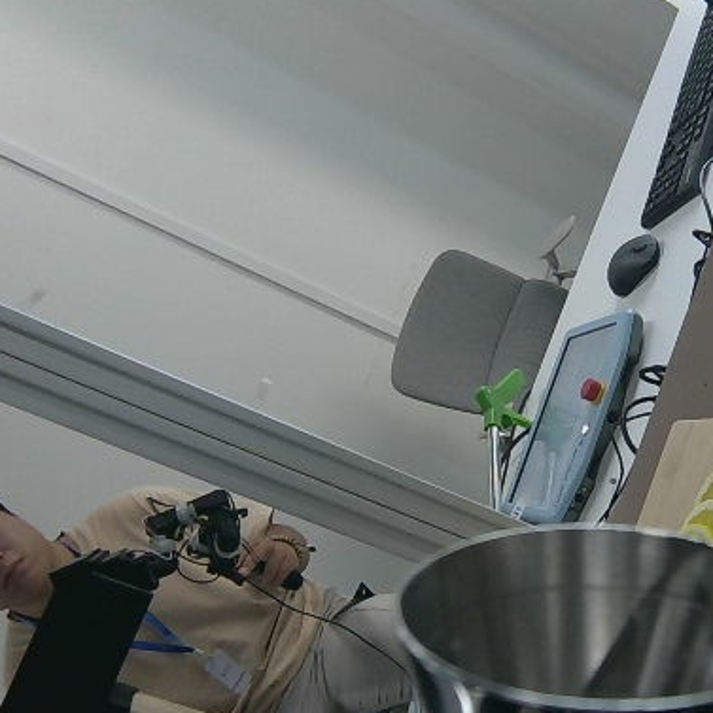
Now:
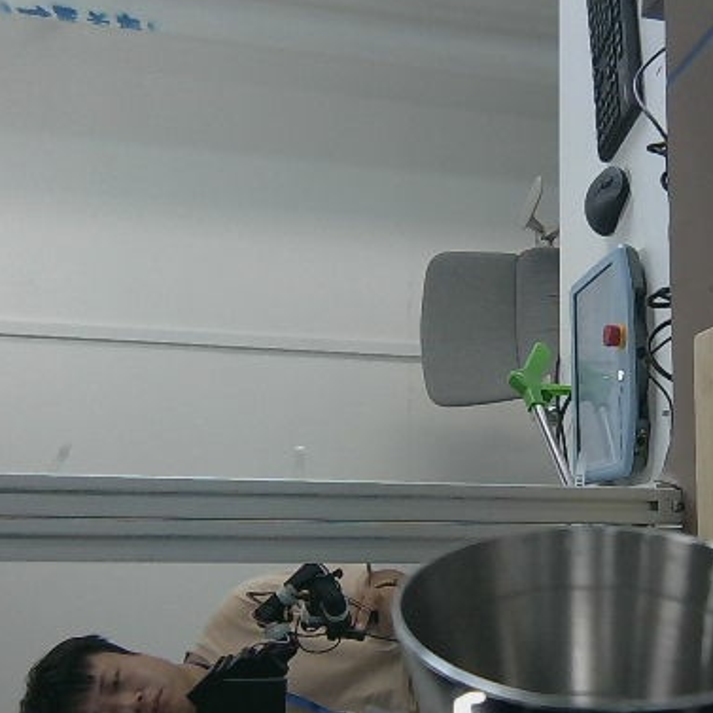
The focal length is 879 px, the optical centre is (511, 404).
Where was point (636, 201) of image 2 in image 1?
[660, 275]
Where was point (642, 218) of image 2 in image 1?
[660, 293]
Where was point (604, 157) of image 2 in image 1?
[645, 224]
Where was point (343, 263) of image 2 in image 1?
[358, 222]
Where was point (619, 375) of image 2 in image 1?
[583, 429]
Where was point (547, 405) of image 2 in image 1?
[502, 430]
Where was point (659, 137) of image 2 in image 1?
[707, 226]
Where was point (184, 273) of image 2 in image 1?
[203, 170]
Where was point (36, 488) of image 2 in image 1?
out of view
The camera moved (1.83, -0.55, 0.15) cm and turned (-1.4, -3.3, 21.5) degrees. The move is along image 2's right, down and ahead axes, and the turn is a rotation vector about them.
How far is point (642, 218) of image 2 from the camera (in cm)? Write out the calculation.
Same point in image 1: (660, 293)
Lens distortion: small
Corrected for the turn = (660, 293) rotated by (1.4, 3.3, -21.5) degrees = (656, 213)
Parallax in x = 656 - 642 = 14 px
Pixels from centre = 656 - 511 = 145 px
Depth = (focal length × move right - pixels from centre × move ahead) / parallax = (879 × 1.83 - 145 × 0.15) / 14 = (1608.57 - 21.75) / 14 = 1586.82 / 14 = 113.3 cm
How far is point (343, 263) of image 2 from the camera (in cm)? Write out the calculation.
Same point in image 1: (358, 222)
Lens distortion: small
Corrected for the turn = (358, 222) rotated by (1.4, 3.3, -21.5) degrees = (349, 261)
Parallax in x = 349 - 343 = 6 px, too small to triangulate
Depth ≈ 270.6 cm
